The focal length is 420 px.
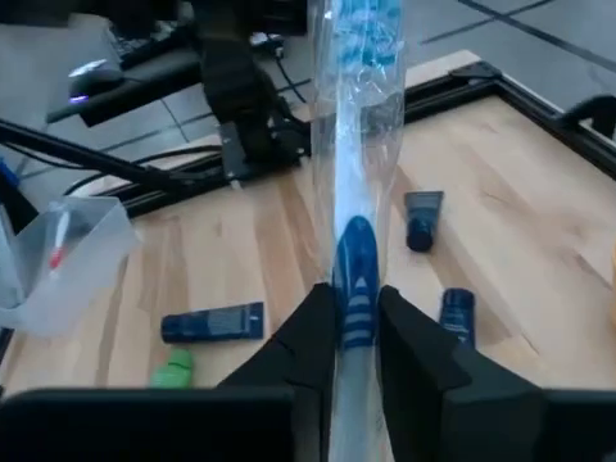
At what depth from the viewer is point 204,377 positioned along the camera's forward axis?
0.403m

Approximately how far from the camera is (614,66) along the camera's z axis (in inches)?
86.68

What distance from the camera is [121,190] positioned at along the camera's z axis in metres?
0.663

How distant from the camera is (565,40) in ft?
8.289

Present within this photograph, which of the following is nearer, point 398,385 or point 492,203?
point 398,385

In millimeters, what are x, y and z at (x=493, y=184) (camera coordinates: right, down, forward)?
(221, -56, 493)

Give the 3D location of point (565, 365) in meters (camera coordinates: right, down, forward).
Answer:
(0.204, 0.107, 0.325)

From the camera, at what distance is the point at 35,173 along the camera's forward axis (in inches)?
111.40

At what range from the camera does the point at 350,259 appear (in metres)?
0.102

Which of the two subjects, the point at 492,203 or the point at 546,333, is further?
the point at 492,203

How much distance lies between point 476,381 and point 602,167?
20.29 inches

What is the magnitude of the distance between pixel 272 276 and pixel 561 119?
1.330 ft

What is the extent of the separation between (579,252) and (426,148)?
24.8 cm

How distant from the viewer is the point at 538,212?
445 mm

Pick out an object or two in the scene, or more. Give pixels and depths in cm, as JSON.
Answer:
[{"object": "handle", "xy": [352, 289], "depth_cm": 10.0}]

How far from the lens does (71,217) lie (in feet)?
1.951

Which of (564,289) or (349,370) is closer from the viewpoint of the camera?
(349,370)

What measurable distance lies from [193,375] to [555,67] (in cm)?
267.0
